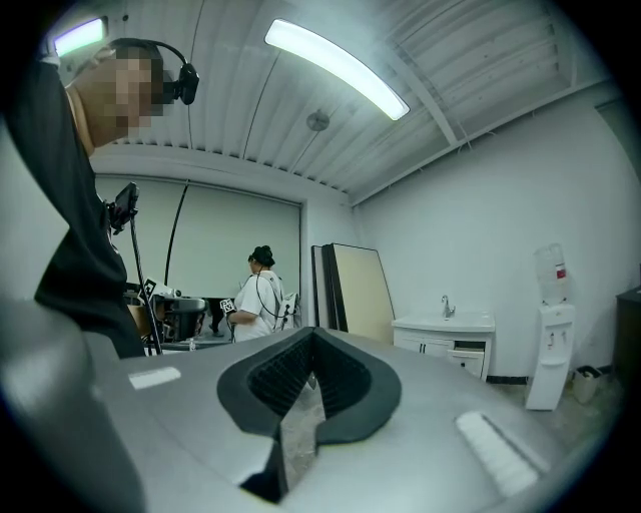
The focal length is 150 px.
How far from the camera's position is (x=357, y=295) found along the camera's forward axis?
5.989ft

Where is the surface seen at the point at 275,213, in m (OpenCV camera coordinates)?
(-0.668, -0.632, 2.310)

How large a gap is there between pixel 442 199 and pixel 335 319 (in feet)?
6.87

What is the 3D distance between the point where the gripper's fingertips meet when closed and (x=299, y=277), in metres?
2.23

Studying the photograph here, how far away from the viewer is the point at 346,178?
241.0 centimetres

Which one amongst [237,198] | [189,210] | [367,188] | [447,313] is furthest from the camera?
[367,188]

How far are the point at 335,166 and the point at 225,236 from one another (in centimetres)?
188.2

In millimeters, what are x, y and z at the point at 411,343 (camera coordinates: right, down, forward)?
(986, 949, 1319)

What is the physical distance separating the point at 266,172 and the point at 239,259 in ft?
4.33

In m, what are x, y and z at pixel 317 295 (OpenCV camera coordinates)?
(-0.001, 0.555, 1.986)

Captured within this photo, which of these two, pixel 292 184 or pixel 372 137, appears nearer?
pixel 372 137

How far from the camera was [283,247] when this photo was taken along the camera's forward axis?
7.427 ft

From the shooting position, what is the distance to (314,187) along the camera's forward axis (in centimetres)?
247.3

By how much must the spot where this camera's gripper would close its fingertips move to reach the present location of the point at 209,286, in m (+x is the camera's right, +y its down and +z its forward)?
(-1.326, 0.346, 1.506)

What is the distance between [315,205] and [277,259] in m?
1.08

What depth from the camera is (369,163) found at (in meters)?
2.04

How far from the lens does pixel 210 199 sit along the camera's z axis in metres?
1.80

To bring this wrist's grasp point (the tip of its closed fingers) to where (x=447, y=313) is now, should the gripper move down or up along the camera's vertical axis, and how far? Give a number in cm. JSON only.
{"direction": "down", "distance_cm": 64.5}

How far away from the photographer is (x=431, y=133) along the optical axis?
4.440ft

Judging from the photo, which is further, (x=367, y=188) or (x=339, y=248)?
(x=367, y=188)

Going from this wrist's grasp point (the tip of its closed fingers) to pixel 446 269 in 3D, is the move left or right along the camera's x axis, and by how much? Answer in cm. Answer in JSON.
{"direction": "right", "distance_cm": 156.8}

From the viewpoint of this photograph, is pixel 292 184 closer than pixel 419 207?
No

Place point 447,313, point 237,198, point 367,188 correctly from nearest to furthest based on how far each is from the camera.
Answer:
point 447,313 < point 237,198 < point 367,188

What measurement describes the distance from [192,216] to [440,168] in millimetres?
3415

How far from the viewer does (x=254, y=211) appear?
2.13 metres

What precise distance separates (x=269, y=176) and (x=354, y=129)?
1.33 m

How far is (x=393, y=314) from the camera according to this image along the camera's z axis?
2.01 m
